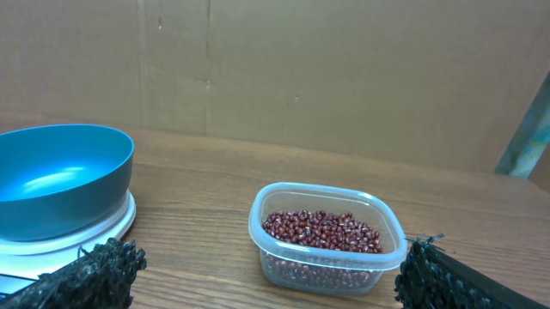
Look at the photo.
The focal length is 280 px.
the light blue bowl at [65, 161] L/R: left
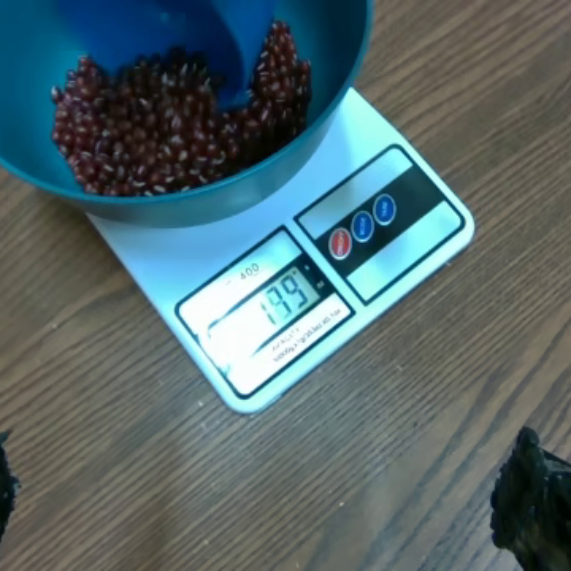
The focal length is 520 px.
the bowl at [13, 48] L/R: left
